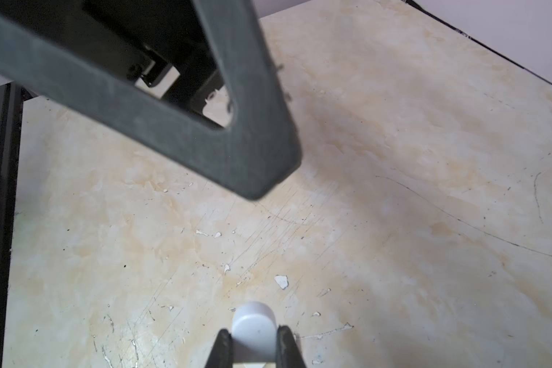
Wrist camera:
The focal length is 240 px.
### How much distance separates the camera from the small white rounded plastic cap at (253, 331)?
88 millimetres

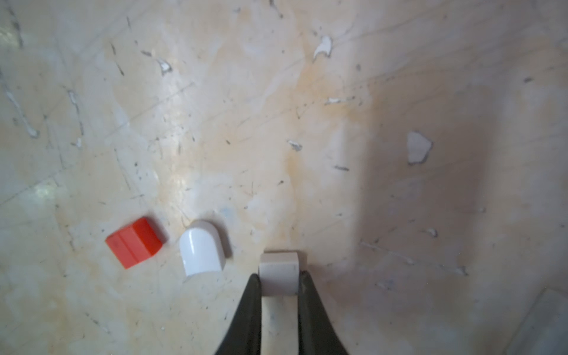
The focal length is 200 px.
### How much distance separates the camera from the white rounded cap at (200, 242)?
88 millimetres

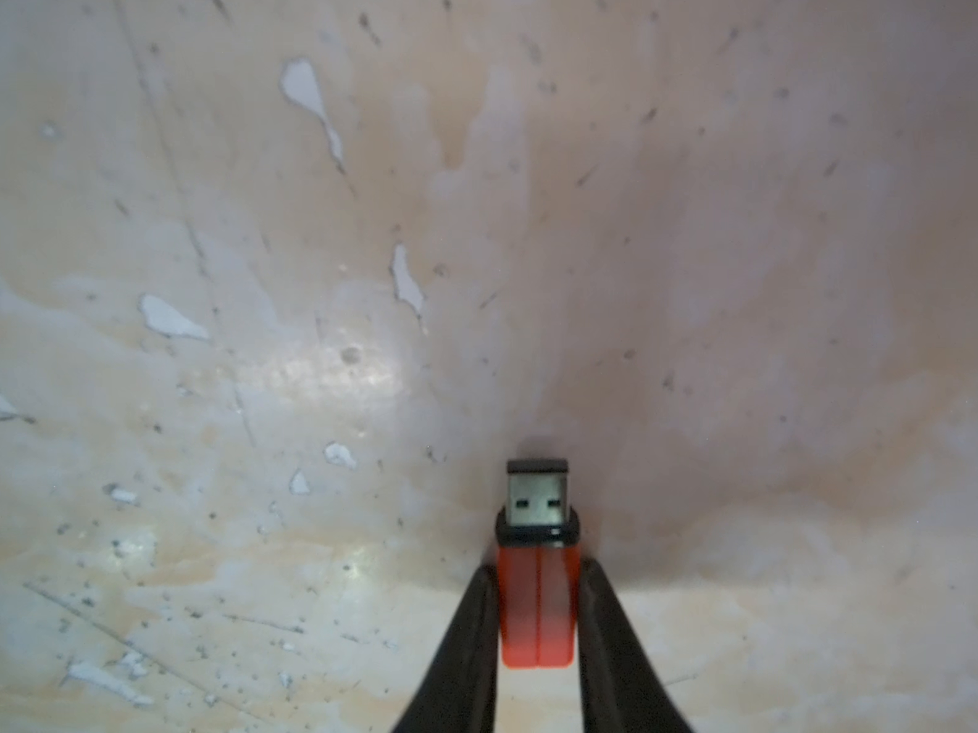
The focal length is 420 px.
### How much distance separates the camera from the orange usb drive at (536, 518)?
84 millimetres

